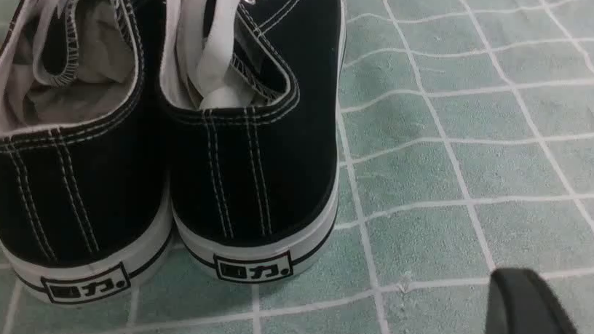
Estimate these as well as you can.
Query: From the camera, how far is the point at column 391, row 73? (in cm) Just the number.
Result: 36.0
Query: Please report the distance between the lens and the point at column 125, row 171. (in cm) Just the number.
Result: 24.1
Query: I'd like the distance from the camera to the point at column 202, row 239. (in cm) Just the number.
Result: 25.4
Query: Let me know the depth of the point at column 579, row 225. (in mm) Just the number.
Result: 278
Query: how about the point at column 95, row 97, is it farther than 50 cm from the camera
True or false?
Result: false
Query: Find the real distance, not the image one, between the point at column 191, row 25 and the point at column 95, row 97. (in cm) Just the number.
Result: 6.3
